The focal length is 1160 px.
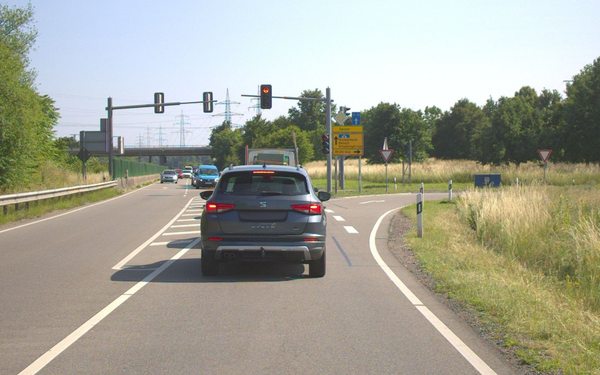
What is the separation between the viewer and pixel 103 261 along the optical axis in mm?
19065

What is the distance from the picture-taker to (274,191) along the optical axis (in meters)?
15.9

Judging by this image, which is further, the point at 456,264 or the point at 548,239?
the point at 548,239

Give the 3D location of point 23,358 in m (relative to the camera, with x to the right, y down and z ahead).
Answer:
(-2.21, 1.36, 9.26)

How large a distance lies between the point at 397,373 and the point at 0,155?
40230mm

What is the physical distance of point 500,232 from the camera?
1030 inches

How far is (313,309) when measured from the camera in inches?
506

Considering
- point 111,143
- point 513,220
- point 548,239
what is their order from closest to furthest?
1. point 548,239
2. point 513,220
3. point 111,143

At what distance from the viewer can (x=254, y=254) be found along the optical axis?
1598cm

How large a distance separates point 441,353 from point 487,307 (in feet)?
12.3

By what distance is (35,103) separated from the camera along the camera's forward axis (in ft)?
154

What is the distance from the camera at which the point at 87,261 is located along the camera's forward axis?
746 inches

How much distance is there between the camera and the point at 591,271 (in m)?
17.1

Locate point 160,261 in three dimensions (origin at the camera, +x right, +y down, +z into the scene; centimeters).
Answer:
(-230, 121, 1920)

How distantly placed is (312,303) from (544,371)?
4.77 metres

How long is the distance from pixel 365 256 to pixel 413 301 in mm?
7100

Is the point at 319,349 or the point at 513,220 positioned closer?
the point at 319,349

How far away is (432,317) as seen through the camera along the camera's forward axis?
12.2 m

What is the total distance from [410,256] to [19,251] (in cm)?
713

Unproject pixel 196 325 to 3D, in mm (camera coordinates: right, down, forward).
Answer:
(-1009, 1339, 11346)

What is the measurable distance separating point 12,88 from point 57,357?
37.8 m

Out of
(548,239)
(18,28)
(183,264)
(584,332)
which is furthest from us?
(18,28)

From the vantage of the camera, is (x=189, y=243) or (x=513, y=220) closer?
(x=189, y=243)
